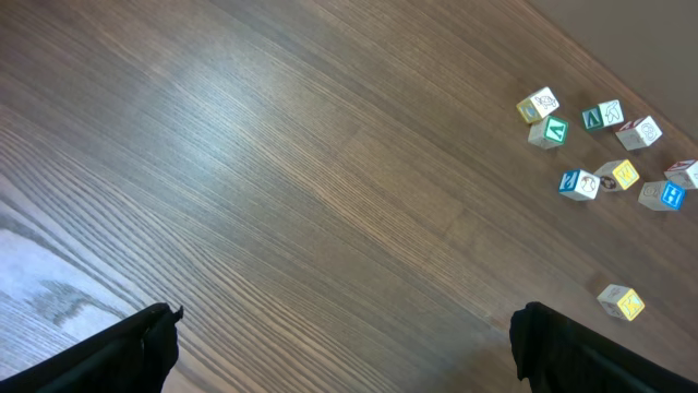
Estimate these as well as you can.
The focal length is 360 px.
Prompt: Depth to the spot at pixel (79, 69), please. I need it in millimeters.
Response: 393 millimeters

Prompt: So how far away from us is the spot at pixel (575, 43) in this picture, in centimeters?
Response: 49.4 centimeters

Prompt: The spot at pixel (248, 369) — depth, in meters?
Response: 0.396 meters

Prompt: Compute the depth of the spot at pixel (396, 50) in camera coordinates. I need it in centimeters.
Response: 45.2 centimeters

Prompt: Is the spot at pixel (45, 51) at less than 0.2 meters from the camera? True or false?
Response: false

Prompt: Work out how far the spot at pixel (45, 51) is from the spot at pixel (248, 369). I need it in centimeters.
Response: 41.9 centimeters

